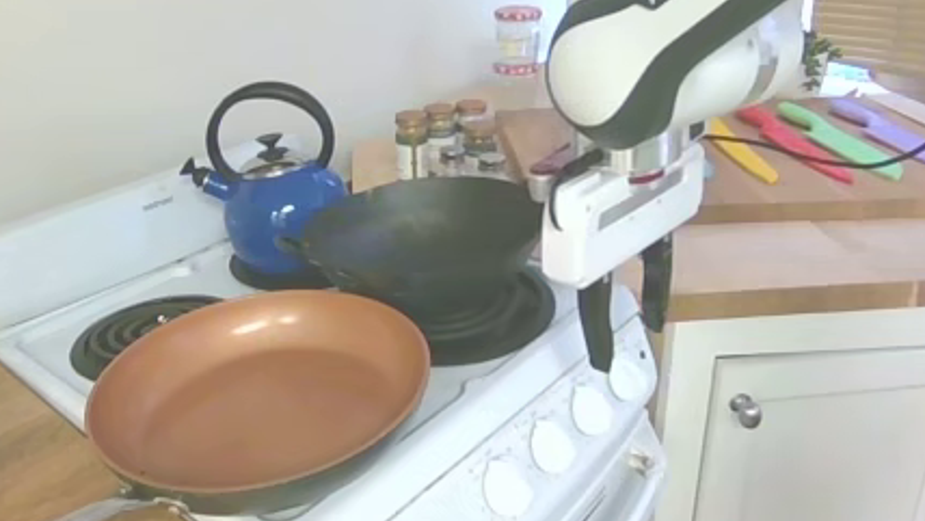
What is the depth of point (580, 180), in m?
0.650
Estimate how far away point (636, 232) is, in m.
0.690
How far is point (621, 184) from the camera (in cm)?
66.2
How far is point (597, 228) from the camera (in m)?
0.650
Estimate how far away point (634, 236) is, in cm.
68.9
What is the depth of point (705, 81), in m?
0.524
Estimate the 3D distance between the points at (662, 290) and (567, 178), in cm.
19.1
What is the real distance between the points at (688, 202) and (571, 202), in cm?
16.7
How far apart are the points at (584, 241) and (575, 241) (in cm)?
0.8
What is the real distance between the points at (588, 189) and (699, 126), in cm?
13.8
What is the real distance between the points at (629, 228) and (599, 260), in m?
0.046
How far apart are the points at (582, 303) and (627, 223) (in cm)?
7.7
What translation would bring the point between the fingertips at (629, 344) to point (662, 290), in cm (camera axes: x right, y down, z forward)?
3.0, -4.7, 0.5
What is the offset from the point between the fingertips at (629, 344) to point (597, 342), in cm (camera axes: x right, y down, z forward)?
-4.0, -0.8, -3.9
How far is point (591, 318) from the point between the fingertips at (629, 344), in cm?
7.3
